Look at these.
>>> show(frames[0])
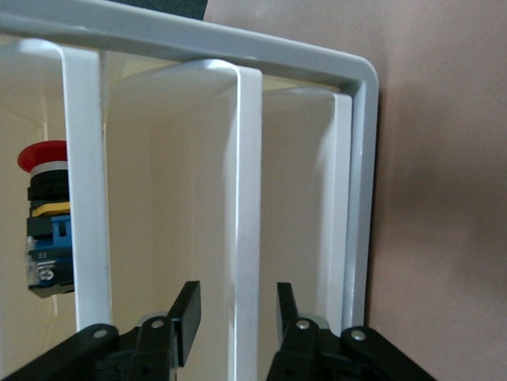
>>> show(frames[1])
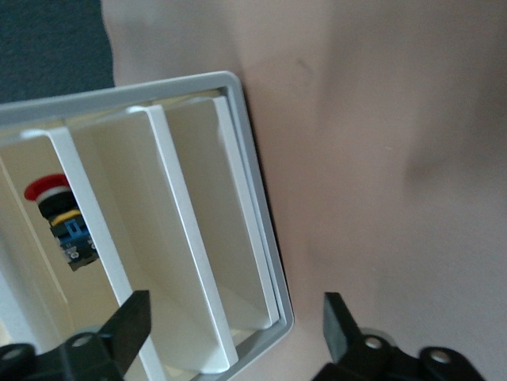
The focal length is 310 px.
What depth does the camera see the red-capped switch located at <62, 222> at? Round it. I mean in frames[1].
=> 0.24 metres.
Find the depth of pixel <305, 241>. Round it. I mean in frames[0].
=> 0.21 metres.
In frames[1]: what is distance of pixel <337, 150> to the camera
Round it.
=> 0.23 metres.
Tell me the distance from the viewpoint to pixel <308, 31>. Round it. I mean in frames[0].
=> 0.25 metres.
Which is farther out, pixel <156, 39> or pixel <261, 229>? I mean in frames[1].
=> Pixel <156, 39>.
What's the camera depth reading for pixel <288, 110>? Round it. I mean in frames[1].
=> 0.25 metres.
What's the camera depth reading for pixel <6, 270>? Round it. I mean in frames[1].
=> 0.24 metres.
